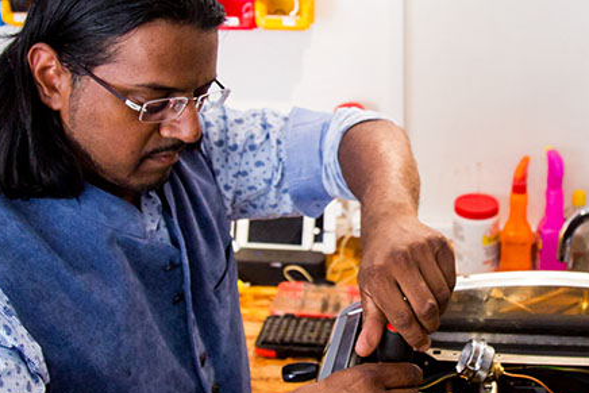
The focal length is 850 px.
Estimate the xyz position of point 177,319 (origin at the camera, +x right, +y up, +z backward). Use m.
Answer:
(-0.19, -0.21, -1.52)

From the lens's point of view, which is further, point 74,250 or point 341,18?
point 341,18

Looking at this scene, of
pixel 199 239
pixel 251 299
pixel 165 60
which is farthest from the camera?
pixel 251 299

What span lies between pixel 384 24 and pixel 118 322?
1804 mm

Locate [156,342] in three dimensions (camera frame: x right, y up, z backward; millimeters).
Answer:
(-216, -234, -1435)

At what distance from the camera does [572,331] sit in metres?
1.63

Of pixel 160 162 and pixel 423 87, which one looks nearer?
pixel 160 162

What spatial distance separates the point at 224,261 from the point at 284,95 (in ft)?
4.98

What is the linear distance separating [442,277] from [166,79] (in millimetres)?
495

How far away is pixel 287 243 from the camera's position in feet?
9.56

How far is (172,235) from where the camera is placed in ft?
4.91

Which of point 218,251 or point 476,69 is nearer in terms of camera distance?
point 218,251

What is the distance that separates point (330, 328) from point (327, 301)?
0.18m

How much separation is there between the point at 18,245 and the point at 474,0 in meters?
1.93

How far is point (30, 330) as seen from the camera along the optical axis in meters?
1.29

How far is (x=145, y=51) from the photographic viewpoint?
1.25m

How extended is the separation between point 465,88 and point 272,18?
70cm

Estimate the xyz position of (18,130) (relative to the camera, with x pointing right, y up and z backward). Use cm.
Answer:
(-39, 10, -132)

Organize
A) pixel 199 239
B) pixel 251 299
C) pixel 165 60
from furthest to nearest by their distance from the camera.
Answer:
pixel 251 299 > pixel 199 239 > pixel 165 60

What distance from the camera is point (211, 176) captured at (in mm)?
1665

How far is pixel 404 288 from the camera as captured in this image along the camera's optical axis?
1213mm

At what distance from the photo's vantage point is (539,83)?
9.24 feet

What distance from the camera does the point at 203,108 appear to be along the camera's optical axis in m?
1.55
